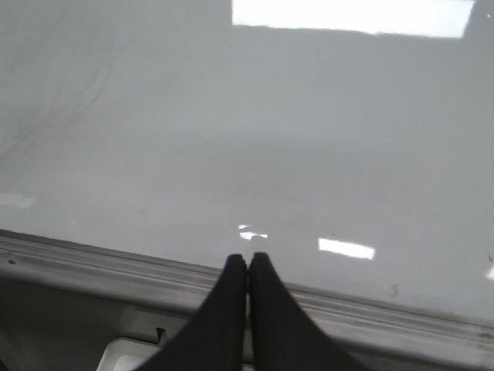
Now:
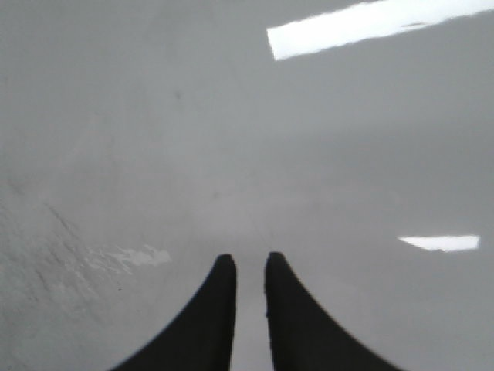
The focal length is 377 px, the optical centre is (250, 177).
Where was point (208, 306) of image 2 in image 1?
on the gripper
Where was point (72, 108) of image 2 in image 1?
out of view
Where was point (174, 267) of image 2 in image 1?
[38, 51]
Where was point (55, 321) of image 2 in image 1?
out of view
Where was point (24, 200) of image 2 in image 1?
out of view
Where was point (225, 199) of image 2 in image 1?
out of view
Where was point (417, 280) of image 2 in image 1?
[369, 119]
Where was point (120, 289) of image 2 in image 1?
out of view
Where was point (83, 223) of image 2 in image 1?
out of view
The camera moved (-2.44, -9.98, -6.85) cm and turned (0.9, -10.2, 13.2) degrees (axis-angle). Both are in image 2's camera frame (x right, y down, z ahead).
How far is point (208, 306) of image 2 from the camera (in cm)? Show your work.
Match in image 1: it moves with the camera, so can't triangulate
Depth by eye ~ 8.3 cm
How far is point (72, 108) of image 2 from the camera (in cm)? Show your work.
Match in image 1: out of view, so can't triangulate
Depth by eye ~ 29.6 cm
